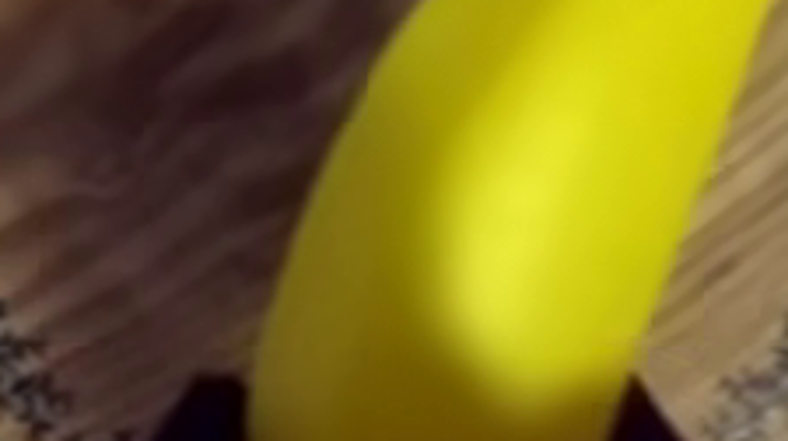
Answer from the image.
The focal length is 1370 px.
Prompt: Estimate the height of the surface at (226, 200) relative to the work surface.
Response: About 0 mm.

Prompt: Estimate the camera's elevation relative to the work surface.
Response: About 295 mm.

